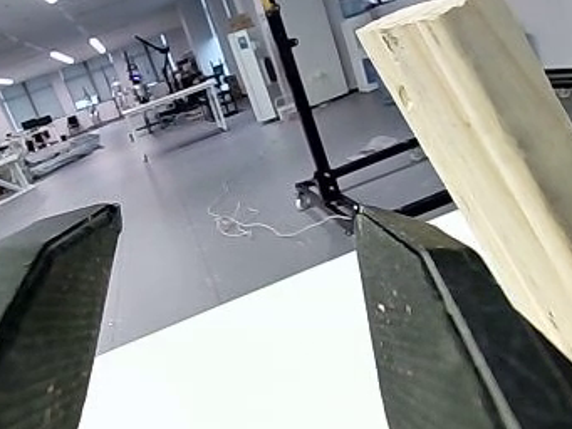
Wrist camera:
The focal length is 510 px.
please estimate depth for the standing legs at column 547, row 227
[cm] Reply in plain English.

From the viewpoint of this photo, the standing legs at column 547, row 227 is 12.7 cm away.

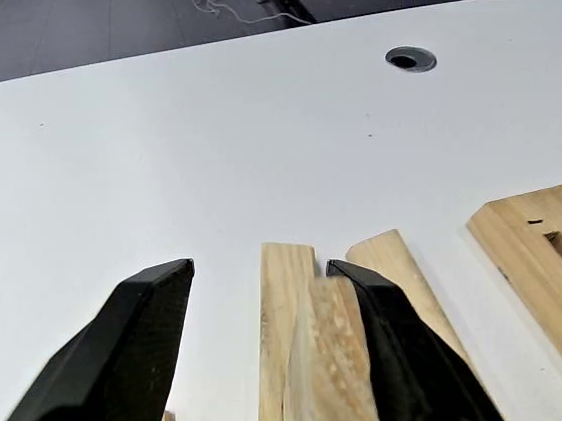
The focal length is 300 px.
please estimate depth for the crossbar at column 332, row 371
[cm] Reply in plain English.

From the viewpoint of this photo, the crossbar at column 332, row 371 is 6.1 cm away.

